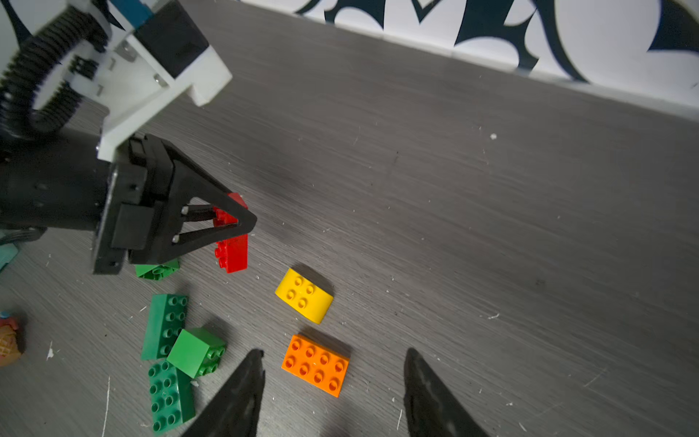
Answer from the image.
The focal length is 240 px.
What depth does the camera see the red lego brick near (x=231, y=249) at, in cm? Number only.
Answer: 22.5
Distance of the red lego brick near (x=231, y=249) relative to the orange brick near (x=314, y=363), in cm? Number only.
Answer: 13.3
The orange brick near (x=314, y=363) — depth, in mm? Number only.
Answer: 246
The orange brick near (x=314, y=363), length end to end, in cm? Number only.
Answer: 6.3
